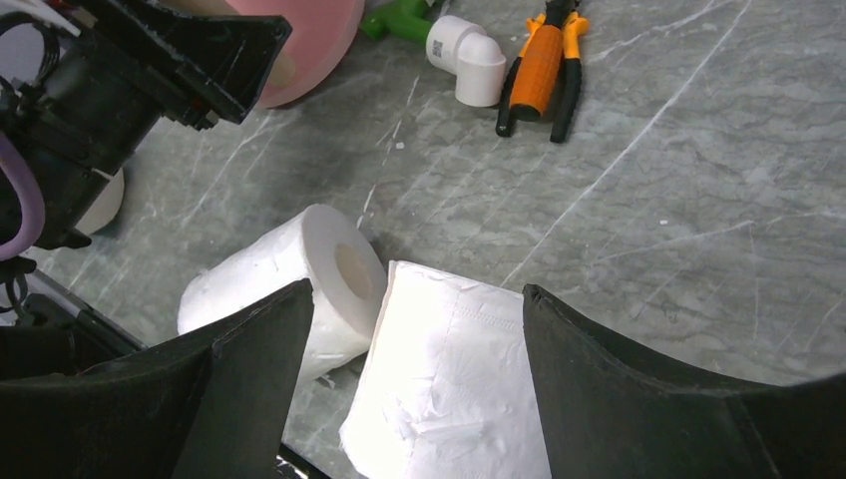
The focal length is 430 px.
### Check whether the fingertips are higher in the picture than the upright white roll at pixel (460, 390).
yes

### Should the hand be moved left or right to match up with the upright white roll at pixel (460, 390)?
right

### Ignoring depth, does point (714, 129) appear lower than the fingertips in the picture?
no

